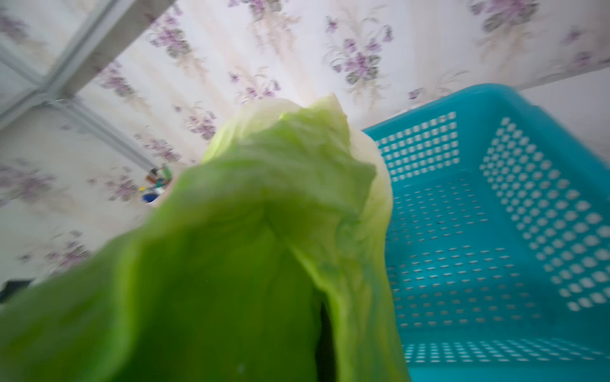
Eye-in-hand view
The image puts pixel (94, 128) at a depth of 64.2 cm.
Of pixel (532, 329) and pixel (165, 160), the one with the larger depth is pixel (165, 160).
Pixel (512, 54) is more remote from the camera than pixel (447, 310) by 10.7 cm.
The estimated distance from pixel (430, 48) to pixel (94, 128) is 90.1 cm.
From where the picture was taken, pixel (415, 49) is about 38.5 cm away.
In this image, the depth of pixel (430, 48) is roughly 38.0 cm.
